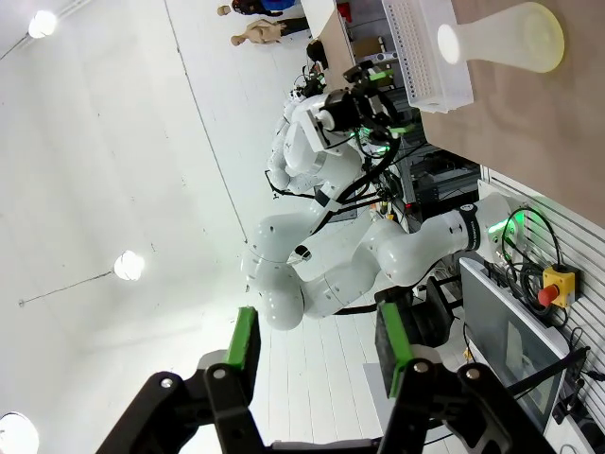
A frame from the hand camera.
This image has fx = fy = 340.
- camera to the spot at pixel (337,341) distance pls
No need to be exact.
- Approx. 333 centimeters
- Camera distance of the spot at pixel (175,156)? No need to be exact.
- Approx. 456 centimeters
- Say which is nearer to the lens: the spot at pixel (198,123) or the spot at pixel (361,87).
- The spot at pixel (361,87)
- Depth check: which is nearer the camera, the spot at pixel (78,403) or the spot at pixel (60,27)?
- The spot at pixel (78,403)
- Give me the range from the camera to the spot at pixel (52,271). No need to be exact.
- Approx. 387 centimeters
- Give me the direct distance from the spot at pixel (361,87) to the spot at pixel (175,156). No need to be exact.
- Approx. 454 centimeters
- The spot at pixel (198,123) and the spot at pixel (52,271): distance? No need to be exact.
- Approx. 298 centimeters
